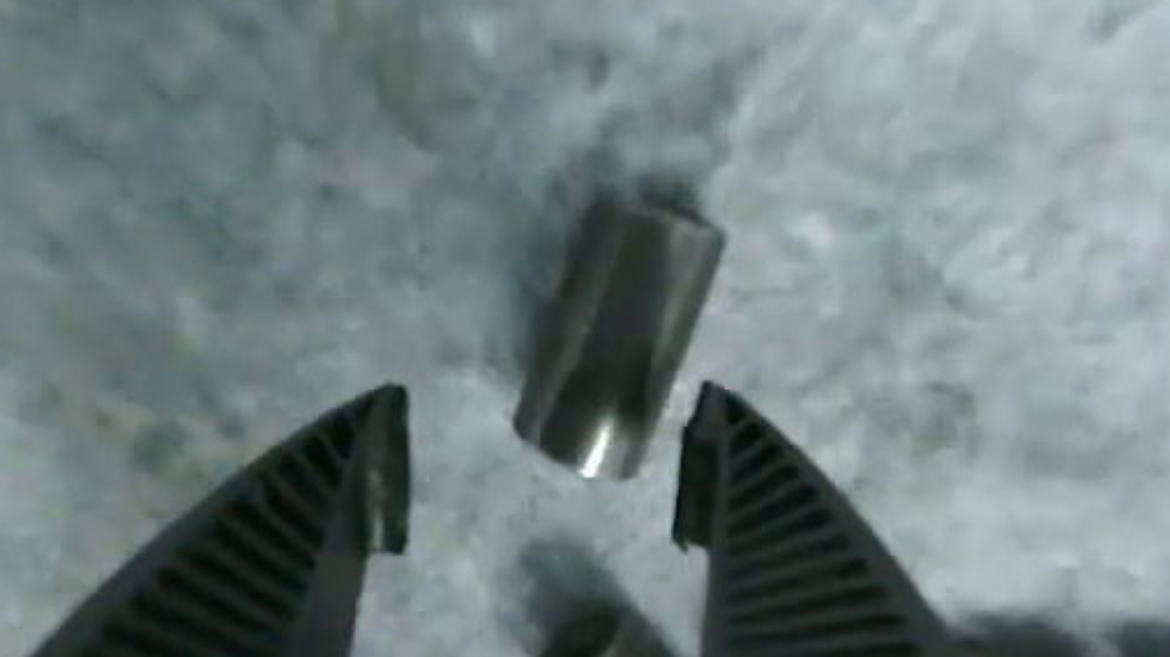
Input: For my lab report, what is the width of the short dark sleeve?
Output: ~2.0 cm.
Input: Say the depth of the short dark sleeve.
Output: ~13.6 cm.
Input: How long is the short dark sleeve please?
Output: ~3.7 cm.
